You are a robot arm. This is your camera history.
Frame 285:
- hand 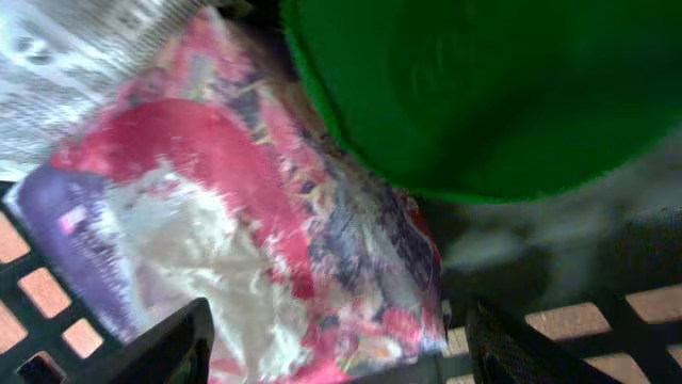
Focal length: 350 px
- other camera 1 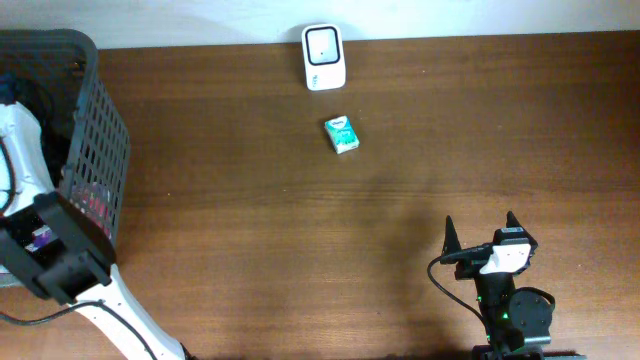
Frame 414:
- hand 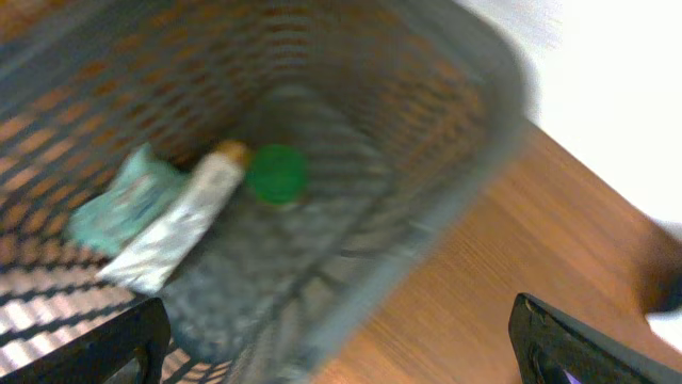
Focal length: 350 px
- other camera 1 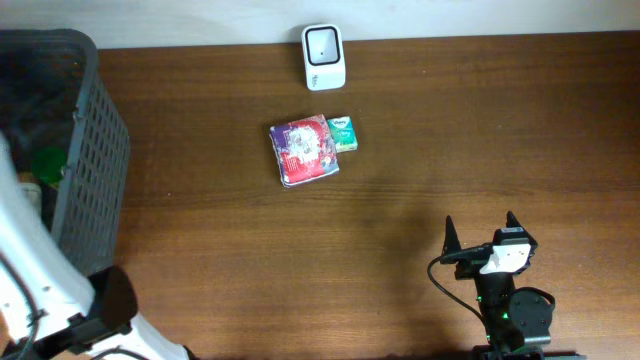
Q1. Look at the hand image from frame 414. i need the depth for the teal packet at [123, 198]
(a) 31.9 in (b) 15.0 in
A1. b

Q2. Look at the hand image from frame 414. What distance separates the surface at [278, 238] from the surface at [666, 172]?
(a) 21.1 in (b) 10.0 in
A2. a

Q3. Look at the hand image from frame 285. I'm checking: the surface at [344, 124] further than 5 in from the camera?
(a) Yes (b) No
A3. b

